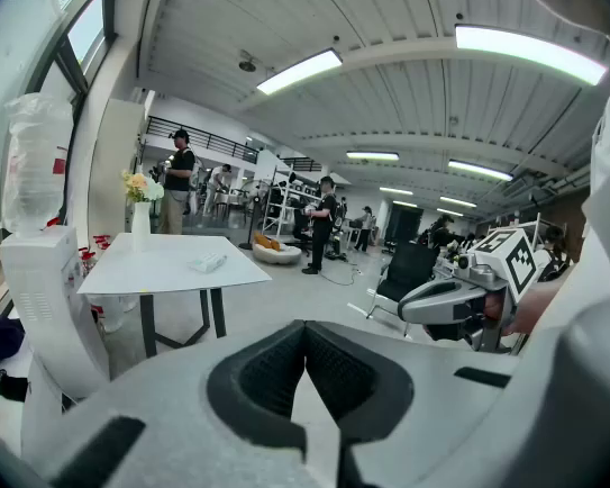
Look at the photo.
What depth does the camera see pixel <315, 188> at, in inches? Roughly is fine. 188 inches
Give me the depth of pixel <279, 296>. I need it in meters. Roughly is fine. 2.06 meters
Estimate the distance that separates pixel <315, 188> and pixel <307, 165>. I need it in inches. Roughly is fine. 100 inches
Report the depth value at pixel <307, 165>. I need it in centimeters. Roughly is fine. 669 centimeters
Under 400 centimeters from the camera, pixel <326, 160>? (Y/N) N
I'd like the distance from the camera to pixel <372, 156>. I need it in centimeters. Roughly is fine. 339 centimeters
